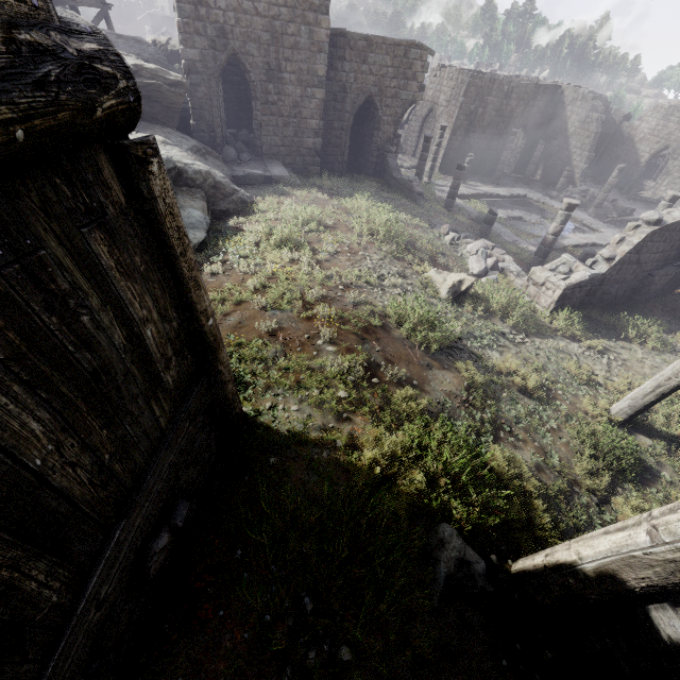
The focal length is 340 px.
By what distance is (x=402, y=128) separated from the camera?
35.4 m

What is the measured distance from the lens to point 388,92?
1788 cm

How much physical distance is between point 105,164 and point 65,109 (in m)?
0.41

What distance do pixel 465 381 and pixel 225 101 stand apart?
69.3 feet

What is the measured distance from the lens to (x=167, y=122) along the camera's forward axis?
1361 cm

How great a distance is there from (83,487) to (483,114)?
3455 cm

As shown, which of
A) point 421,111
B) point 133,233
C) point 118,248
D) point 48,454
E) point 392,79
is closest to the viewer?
point 48,454

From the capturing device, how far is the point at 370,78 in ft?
56.3

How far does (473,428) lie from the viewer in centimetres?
618

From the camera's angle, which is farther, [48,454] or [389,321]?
[389,321]

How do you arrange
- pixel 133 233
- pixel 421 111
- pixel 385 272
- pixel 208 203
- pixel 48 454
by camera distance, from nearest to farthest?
pixel 48 454 → pixel 133 233 → pixel 385 272 → pixel 208 203 → pixel 421 111

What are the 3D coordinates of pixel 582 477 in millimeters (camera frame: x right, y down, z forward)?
(4273, 2422, 5984)

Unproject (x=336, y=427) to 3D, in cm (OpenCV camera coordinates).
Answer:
(-5, 125, 487)

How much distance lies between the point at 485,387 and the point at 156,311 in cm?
634

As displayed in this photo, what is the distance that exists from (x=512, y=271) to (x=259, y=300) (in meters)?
10.5

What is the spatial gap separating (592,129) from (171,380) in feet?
120

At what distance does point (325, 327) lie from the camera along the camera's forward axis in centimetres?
651

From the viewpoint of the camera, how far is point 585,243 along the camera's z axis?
65.6 ft

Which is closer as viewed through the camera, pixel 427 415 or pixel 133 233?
pixel 133 233

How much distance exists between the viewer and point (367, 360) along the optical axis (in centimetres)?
628

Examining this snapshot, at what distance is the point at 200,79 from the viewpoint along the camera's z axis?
14.2 meters

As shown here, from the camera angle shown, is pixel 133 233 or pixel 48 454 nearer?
pixel 48 454

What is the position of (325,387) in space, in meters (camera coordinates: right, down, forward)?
(-0.22, 0.73, 5.27)
